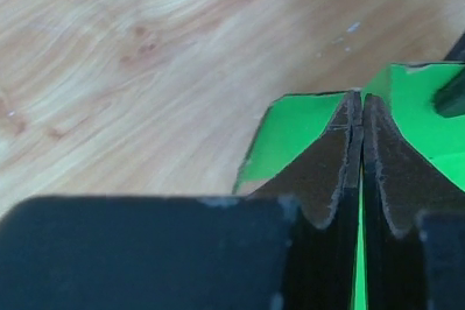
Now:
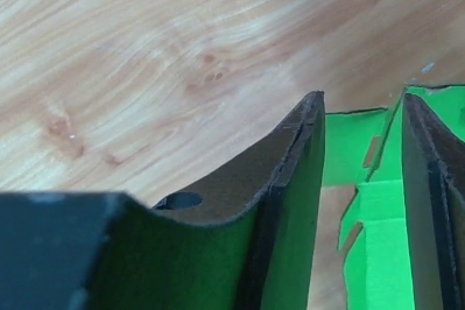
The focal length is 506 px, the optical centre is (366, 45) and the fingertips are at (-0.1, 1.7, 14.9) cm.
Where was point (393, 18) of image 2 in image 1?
out of view
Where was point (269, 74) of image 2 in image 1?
[201, 42]
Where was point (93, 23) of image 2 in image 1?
[18, 2]
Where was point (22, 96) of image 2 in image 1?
out of view
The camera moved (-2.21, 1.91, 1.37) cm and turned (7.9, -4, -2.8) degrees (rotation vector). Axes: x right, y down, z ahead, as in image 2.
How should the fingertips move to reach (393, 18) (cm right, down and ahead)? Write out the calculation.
Match in image 1: out of view, so can't triangulate
Depth ~ 29.4 cm
Right of the camera = (x - centre x) * depth / focal length = (393 - 366) * 29.4 / 506 = 1.6 cm
Down from the camera = (y - centre y) * depth / focal length = (18 - 45) * 29.4 / 506 = -1.6 cm
From the fingertips = (right, down, depth) - fingertips = (1.6, -1.6, 29.4) - (-0.1, 1.7, 14.9) = (1.7, -3.3, 14.5) cm
Would closing now pinch that exact spot? no
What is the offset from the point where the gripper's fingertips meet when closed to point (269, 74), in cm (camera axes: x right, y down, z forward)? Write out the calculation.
Match in image 1: (201, 42)
Lens distortion: small
With the camera's turn undone = (201, 42) rotated by (-7.9, 4, 2.8) degrees = (237, 104)
Disparity in x = 237 - 269 = -32 px
Pixels from centre = 237 - 366 = -129 px
Depth = (focal length * move right - pixels from centre * move ahead) / disparity = (506 * (-2.21) - (-129) * 1.37) / (-32) = (-1118.26 - (-176.73)) / (-32) = -941.53 / (-32) = 29.4 cm
Right of the camera = (x - centre x) * depth / focal length = (269 - 366) * 29.4 / 506 = -5.6 cm
Down from the camera = (y - centre y) * depth / focal length = (74 - 45) * 29.4 / 506 = 1.7 cm
From the fingertips = (right, down, depth) - fingertips = (-5.6, 1.7, 29.4) - (-0.1, 1.7, 14.9) = (-5.5, 0.0, 14.5) cm
Would closing now pinch that exact spot? no
